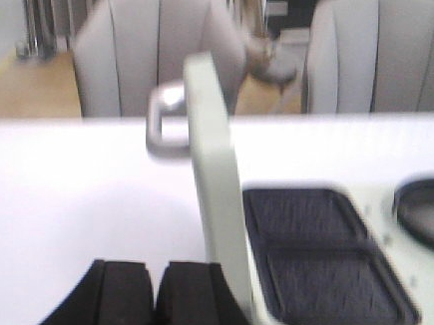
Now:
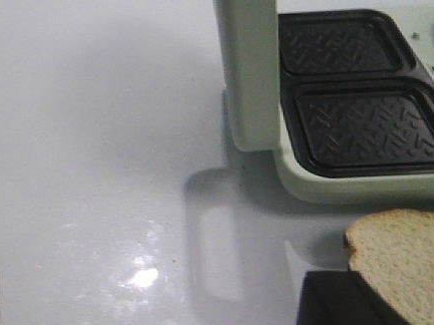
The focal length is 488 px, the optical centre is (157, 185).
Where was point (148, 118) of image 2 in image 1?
hidden
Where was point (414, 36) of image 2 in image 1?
[366, 210]
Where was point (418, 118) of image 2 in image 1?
[372, 280]
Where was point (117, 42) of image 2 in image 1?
[116, 198]
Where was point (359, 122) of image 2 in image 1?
[322, 281]
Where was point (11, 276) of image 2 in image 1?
out of view
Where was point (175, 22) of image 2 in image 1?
[167, 183]
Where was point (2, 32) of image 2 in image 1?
[17, 185]
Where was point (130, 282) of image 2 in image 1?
out of view
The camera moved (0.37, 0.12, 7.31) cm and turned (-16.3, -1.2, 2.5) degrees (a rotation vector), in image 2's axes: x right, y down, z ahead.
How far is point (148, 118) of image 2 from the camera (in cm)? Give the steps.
Same point in image 1: hidden, so can't triangulate
Depth ≈ 53.1 cm
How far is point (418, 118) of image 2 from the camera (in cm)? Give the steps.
Same point in image 1: (372, 280)
Lens distortion: small
Corrected for the turn = (372, 280) rotated by (16.3, 1.2, -2.5) degrees = (383, 130)
Disparity in x = 383 − 418 = -35 px
Pixels from centre = 383 − 157 = 226 px
Depth = (focal length × move right − pixels from centre × move ahead) / disparity = (488 × 0.37 − 226 × 7.31) / (-35) = (180.56 − 1652.06) / (-35) = -1471.5 / (-35) = 42.0 cm
